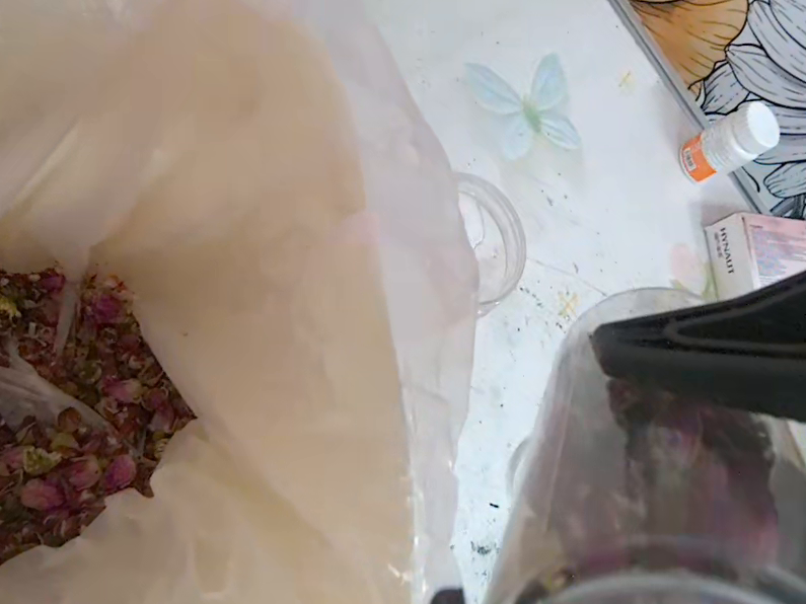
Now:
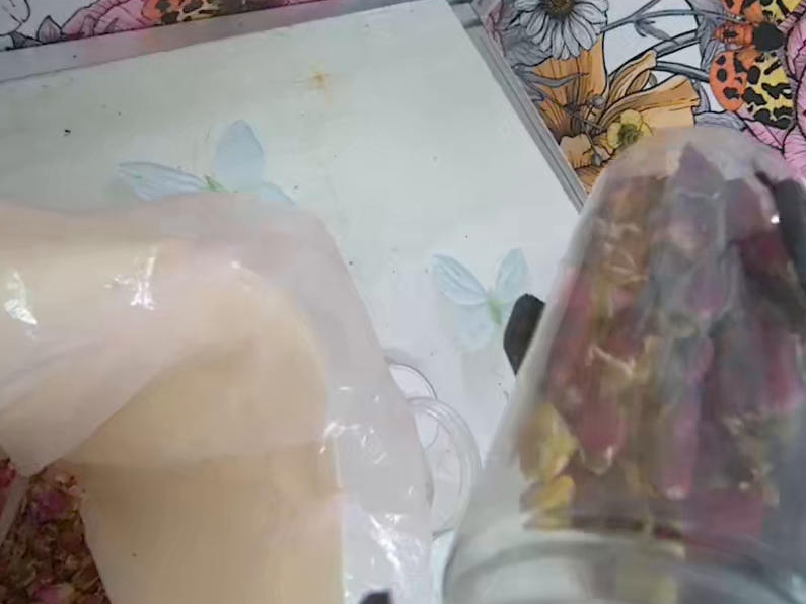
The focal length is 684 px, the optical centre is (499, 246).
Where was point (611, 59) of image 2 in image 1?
out of view
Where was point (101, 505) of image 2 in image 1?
[149, 298]
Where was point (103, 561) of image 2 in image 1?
[160, 350]
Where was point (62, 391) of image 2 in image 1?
[78, 160]
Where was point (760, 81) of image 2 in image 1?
out of view
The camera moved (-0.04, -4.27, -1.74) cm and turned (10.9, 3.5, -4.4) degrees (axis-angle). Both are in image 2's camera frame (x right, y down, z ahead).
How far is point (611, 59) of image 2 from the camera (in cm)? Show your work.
Same point in image 1: out of view, so can't triangulate
Depth ≈ 74.5 cm
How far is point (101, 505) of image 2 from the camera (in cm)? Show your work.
Same point in image 1: (149, 298)
Lens distortion: small, but non-square pixels can throw off triangulation
Depth ≈ 30.6 cm
